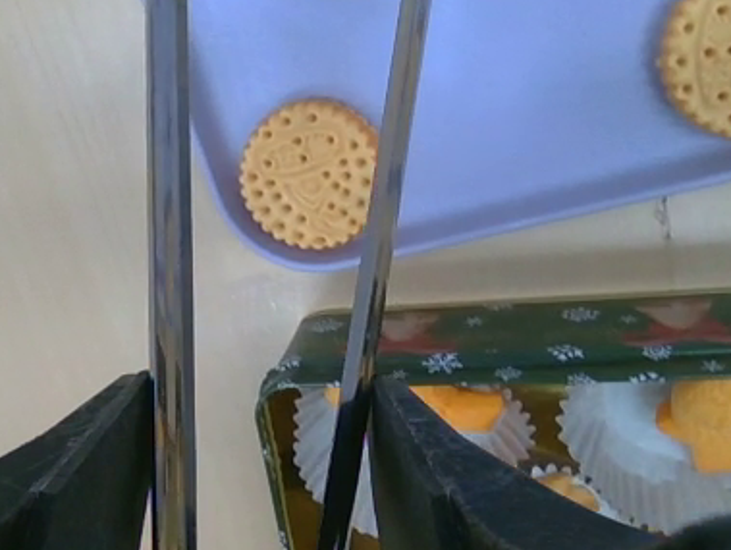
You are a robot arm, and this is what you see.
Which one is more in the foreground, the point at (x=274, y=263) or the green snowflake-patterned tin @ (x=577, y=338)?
The green snowflake-patterned tin @ (x=577, y=338) is the nearer one.
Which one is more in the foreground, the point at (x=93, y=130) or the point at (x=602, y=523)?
The point at (x=602, y=523) is the nearer one.
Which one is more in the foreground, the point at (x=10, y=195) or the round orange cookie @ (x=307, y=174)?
The round orange cookie @ (x=307, y=174) is the nearer one.
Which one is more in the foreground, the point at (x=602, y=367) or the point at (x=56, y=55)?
The point at (x=602, y=367) is the nearer one.
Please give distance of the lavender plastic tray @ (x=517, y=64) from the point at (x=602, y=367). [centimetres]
It comes to 9.1 centimeters.
